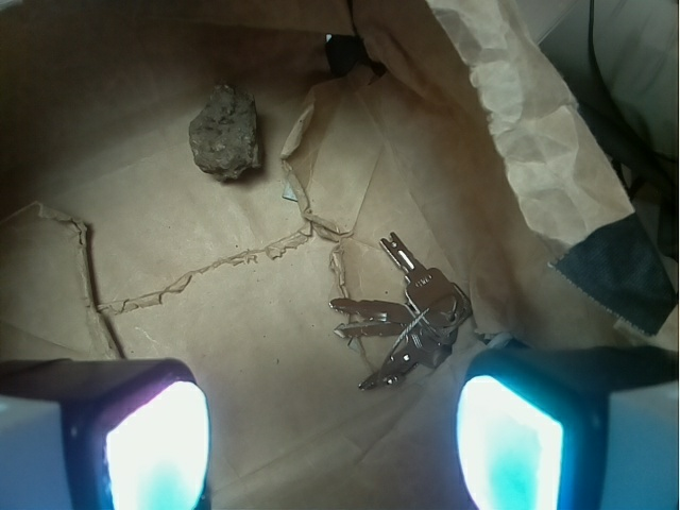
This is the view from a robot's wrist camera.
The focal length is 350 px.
[request] Depth of the spot at pixel column 31, row 266 from the viewer? Report lengths in inches. Number only.
[reply] 5.9
[request] how far away is the spot at pixel column 116, row 177 from the camera in this shot
Report lengths in inches. Number only.
[reply] 6.3
[request] How far is the spot at pixel column 442, row 176 away from the spot at pixel column 533, row 186? Report lengths in inches. Number only.
[reply] 4.0
[request] Of the spot at pixel column 468, row 233 and the spot at pixel column 533, row 186, which has the smaller depth?
[reply] spot at pixel column 533, row 186
[request] Is the spot at pixel column 112, row 245 less than 10 inches out from the lens? True or false?
[reply] True.
[request] What distance separates the spot at pixel column 510, row 19 from the camera? Report lengths in inches. Number only.
[reply] 2.7
[request] what is distance of the spot at pixel column 442, row 176 to the camera
Report lengths in inches. Number only.
[reply] 6.7
